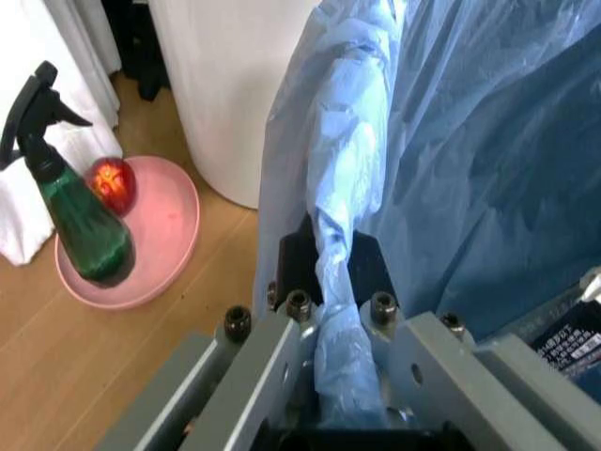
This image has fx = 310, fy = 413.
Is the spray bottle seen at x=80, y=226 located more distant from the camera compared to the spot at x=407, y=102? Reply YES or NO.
YES.
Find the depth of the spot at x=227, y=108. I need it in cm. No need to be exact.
40 cm.
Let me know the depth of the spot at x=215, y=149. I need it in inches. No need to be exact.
18 in.
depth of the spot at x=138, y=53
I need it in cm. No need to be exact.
65 cm.
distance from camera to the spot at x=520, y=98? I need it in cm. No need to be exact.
19 cm.
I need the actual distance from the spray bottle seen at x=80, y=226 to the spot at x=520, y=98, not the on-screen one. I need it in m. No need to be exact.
0.46 m.
